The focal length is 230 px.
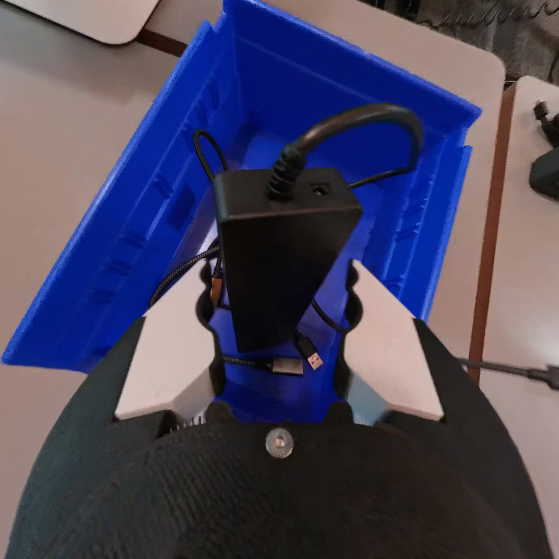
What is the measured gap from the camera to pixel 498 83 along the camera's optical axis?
0.32 m

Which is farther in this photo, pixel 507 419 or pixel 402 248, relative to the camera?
pixel 507 419

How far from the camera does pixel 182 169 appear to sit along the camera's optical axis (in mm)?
197

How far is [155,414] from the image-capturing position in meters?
0.06

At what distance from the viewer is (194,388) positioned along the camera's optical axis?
6.5 centimetres

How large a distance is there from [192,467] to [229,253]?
0.224 ft

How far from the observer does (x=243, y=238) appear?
0.09 m

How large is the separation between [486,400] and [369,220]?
232 millimetres

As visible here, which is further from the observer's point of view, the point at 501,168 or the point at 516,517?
the point at 501,168

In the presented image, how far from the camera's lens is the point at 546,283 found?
290mm

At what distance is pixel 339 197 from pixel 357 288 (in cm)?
3.9

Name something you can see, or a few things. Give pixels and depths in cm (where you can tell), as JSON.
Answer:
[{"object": "cable", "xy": [509, 369]}, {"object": "black USB hub", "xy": [281, 257], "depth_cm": 10.4}, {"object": "USB plug", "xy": [314, 361], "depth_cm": 22.8}, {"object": "grey plug", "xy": [284, 364], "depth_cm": 22.0}, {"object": "blue bin", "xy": [136, 242], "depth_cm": 17.6}]

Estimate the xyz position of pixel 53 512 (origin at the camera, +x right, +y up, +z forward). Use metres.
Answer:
(-0.042, -0.043, 0.043)

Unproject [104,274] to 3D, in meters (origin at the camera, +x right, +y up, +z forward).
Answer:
(-0.119, 0.003, 0.159)

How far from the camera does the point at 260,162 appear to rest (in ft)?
0.86

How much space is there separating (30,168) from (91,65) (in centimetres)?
13.2

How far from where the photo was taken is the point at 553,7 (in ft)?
4.64

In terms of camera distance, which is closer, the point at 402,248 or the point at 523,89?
the point at 402,248
